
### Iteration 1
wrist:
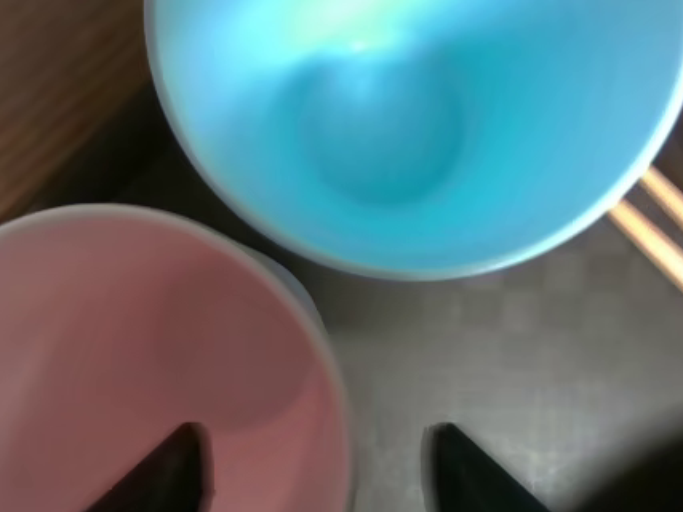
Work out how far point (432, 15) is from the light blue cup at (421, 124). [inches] That's roughly 1.2 inches.
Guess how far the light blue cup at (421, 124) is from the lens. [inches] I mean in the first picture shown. Roughly 6.1 inches.

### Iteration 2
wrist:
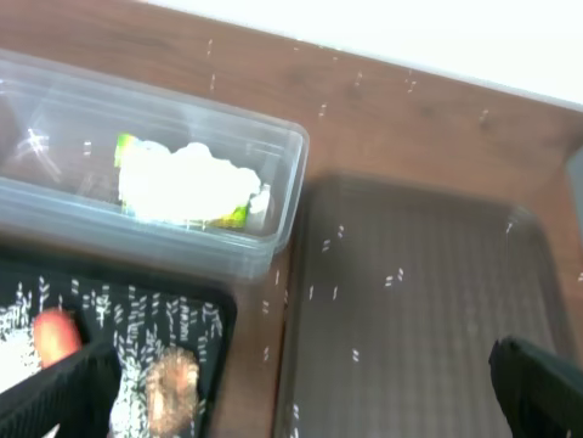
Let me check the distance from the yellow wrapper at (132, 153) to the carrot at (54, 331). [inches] About 6.7 inches.
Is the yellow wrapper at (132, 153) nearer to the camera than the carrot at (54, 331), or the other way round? That would be the carrot.
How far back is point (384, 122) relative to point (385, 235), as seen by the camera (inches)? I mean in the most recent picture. Around 3.7 inches, I think.
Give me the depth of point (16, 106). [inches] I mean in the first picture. Somewhere near 6.3 inches.
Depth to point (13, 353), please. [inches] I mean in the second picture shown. About 12.9 inches.
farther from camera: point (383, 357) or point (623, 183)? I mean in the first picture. Point (383, 357), by depth.
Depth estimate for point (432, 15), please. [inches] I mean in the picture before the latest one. It's 5.7 inches away.
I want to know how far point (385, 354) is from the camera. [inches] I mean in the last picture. That's 14.6 inches.
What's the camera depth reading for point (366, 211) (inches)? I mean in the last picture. About 17.7 inches from the camera.
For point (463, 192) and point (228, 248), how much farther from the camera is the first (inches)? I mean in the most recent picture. Just about 6.3 inches.
